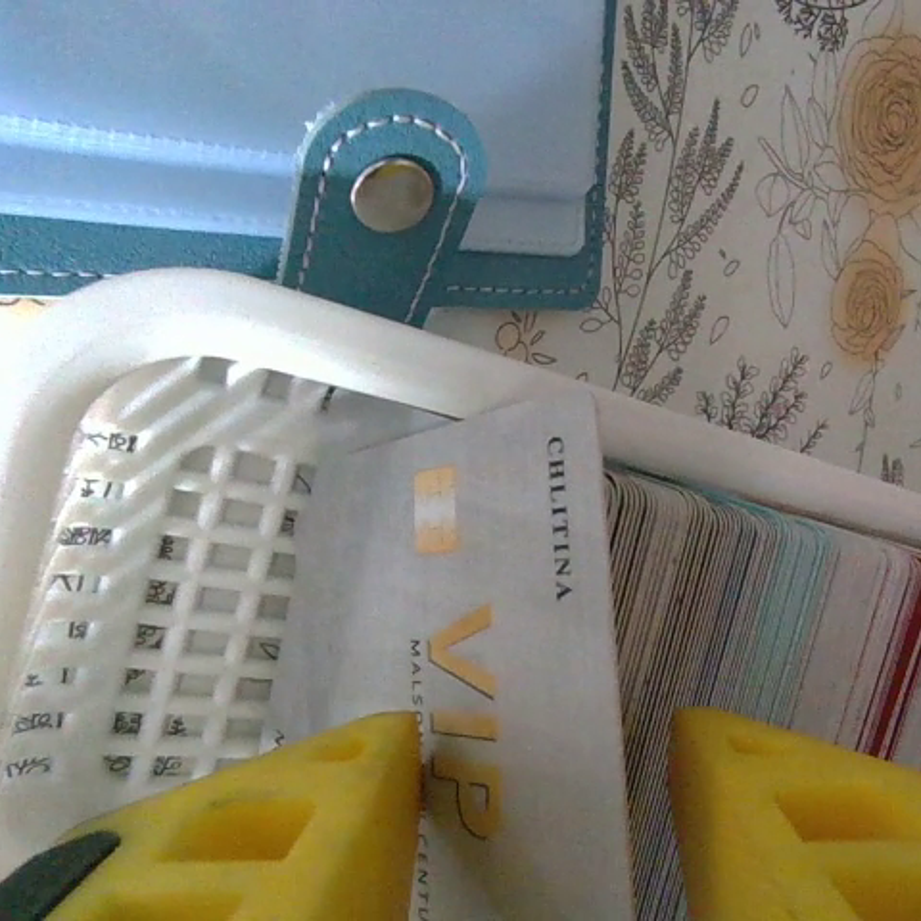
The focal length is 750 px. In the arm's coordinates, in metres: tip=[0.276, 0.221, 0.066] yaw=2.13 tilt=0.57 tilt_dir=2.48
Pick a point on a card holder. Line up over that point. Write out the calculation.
Card holder: pixel (104, 139)
Where the gripper would land: (396, 596)
Gap right in the picture ≈ -0.036 m
Gap up in the picture ≈ 0.074 m
Picture right, in the arm's axes = (cos(yaw), sin(yaw)) = (cos(2.13), sin(2.13)) = (-0.531, 0.848)
Picture up, in the arm's axes = (-sin(yaw), cos(yaw)) = (-0.848, -0.531)
Move = gap right × picture right + gap up × picture up = -0.036 × (-0.531, 0.848) + 0.074 × (-0.848, -0.531) = (-0.044, -0.070) m
Target = tip + move = (0.276, 0.221) + (-0.044, -0.070) = (0.232, 0.151) m
Distance to move = √((-0.044)² + (-0.070)²) = 0.083 m
Lined up before the move (within 0.02 m)? 0.083 ≥ 0.02, so no
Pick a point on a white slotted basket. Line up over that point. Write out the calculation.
White slotted basket: pixel (152, 586)
Where the gripper would land: (396, 596)
Gap right in the picture ≈ -0.038 m
Gap up in the picture ≈ 0.011 m
Picture right, in the arm's axes = (cos(yaw), sin(yaw)) = (cos(2.13), sin(2.13)) = (-0.531, 0.848)
Picture up, in the arm's axes = (-sin(yaw), cos(yaw)) = (-0.848, -0.531)
Move = gap right × picture right + gap up × picture up = -0.038 × (-0.531, 0.848) + 0.011 × (-0.848, -0.531) = (0.011, -0.038) m
Target = tip + move = (0.276, 0.221) + (0.011, -0.038) = (0.287, 0.183) m
Distance to move = √(0.011² + (-0.038)²) = 0.040 m
Lined up before the move (within 0.02 m)? 0.040 ≥ 0.02, so no
